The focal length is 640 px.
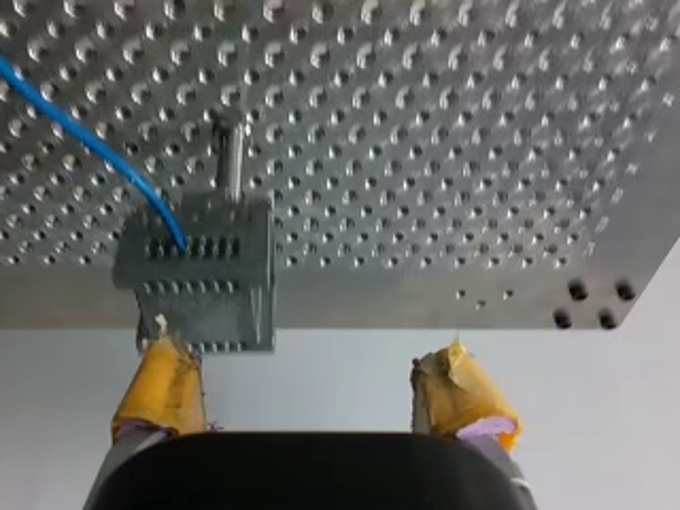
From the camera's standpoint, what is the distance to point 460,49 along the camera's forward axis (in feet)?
0.928

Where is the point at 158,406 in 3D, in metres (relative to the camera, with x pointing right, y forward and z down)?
(-0.035, 0.122, 0.030)

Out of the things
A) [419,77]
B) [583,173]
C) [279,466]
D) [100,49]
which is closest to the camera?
[279,466]

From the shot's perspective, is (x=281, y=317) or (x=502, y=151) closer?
(x=502, y=151)

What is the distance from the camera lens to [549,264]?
39.2cm

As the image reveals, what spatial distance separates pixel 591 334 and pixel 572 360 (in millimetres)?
27

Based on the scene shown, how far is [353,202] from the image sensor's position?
13.57 inches

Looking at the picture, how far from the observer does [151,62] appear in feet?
0.906

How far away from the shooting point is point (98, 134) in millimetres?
301

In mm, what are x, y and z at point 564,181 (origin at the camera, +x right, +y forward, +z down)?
(117, 346, -38)

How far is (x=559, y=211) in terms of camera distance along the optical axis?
1.178ft

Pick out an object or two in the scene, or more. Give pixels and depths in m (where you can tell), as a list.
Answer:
- thin post [226, 160]: 0.288 m
- connector [198, 279]: 0.182 m
- blue cable [64, 120]

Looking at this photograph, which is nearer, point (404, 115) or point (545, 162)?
point (404, 115)

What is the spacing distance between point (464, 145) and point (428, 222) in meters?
0.053

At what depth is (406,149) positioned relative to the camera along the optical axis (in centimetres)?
32.1

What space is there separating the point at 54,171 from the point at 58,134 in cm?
2.3

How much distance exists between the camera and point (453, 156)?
32.6 centimetres

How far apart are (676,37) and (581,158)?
68 mm
